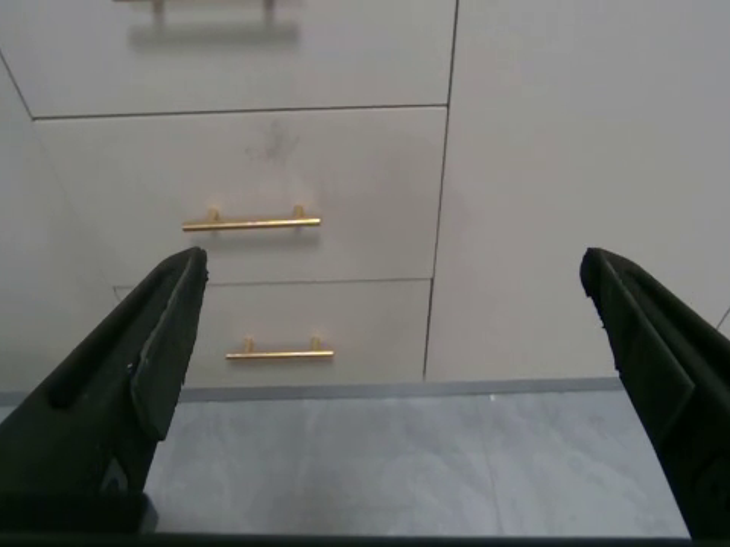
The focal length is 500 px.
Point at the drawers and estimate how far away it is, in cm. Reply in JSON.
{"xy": [242, 167], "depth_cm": 52.6}
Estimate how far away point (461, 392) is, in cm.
86.6
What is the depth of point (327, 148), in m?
0.51
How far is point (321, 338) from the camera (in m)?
0.72
